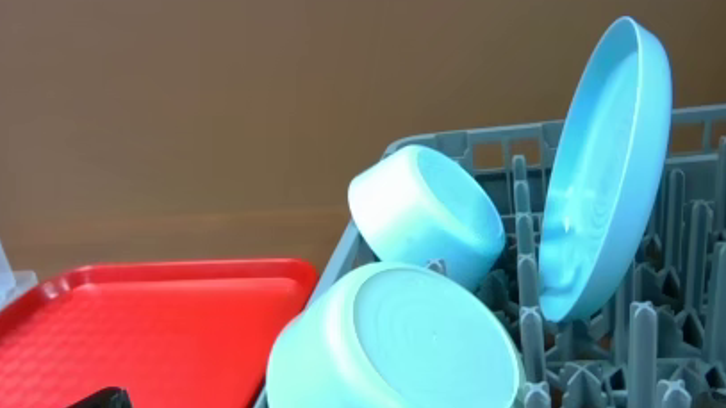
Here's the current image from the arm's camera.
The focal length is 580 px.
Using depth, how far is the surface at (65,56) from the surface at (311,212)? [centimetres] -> 32.8 centimetres
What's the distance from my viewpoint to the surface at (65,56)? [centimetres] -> 67.8 centimetres
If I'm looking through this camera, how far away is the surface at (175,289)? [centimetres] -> 55.5 centimetres
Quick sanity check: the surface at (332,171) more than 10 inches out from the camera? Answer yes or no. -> Yes
